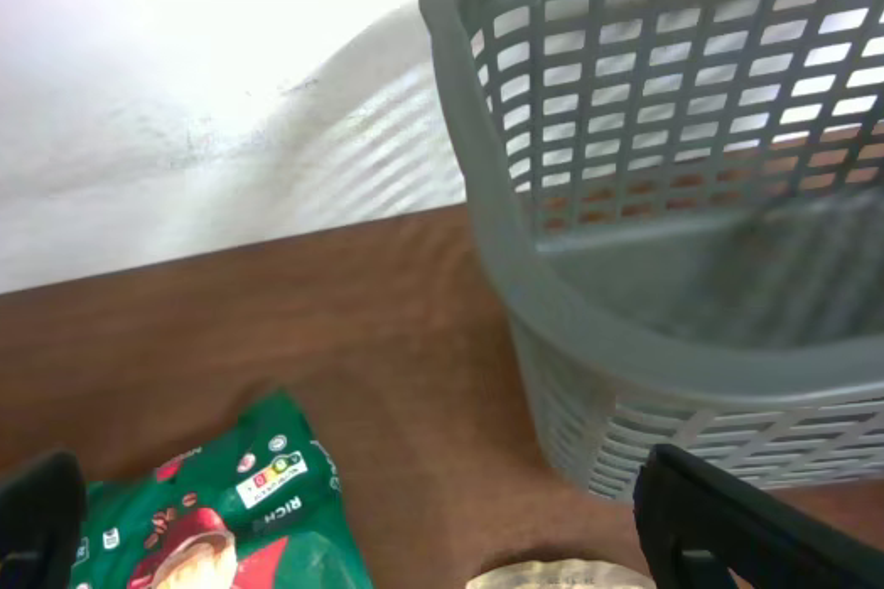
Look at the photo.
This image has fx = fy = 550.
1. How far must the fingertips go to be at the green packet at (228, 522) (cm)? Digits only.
29.8
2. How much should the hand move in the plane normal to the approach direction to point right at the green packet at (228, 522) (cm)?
9.3 to the left and 22.0 down
